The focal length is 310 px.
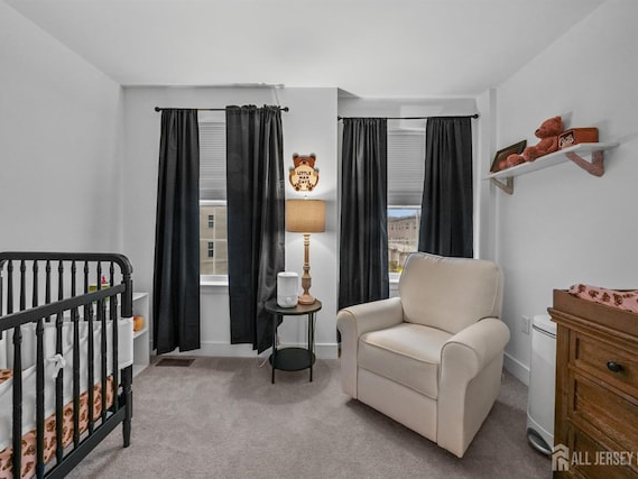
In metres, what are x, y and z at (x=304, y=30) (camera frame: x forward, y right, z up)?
(2.00, -0.10, 1.33)

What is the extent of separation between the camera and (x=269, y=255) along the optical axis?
2.72 metres

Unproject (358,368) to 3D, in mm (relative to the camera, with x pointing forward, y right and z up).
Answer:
(2024, 249, -829)

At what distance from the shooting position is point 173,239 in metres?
2.72

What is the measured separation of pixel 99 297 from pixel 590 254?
8.76 feet

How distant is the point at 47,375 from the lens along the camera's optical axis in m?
1.20

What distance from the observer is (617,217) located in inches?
68.7

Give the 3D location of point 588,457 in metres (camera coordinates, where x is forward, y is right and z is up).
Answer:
(1.23, 1.03, -0.83)

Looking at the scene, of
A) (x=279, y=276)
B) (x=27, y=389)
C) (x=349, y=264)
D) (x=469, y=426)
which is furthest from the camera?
(x=349, y=264)

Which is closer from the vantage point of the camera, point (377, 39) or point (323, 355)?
point (377, 39)

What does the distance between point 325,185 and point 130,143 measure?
5.94 ft

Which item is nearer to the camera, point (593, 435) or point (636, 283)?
point (593, 435)

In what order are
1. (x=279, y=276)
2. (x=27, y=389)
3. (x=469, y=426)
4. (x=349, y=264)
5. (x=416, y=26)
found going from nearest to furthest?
1. (x=27, y=389)
2. (x=469, y=426)
3. (x=416, y=26)
4. (x=279, y=276)
5. (x=349, y=264)

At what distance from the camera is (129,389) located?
165 centimetres

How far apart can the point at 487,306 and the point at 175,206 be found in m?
2.54

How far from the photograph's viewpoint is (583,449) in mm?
1253

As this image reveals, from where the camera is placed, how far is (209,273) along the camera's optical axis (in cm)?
299

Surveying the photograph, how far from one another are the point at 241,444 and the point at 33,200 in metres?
1.96

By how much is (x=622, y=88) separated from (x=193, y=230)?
3.01 meters

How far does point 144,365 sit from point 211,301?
2.42 ft

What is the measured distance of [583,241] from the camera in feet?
6.40

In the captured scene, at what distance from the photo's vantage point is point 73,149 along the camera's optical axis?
2.25 meters

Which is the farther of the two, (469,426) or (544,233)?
(544,233)
